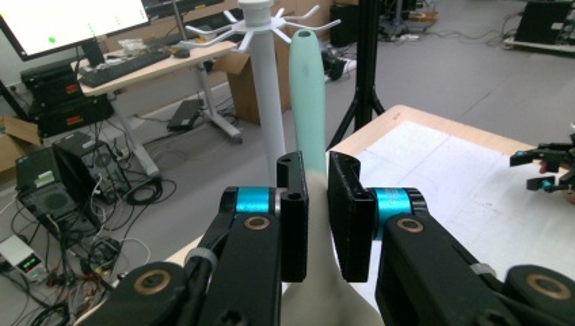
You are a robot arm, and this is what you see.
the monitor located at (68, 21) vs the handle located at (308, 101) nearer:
handle
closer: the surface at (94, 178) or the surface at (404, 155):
surface at (404, 155)
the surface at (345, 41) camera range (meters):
3.2
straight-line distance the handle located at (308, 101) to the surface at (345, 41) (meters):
3.4
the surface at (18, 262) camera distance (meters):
1.2
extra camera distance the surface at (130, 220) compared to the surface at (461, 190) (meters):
0.9
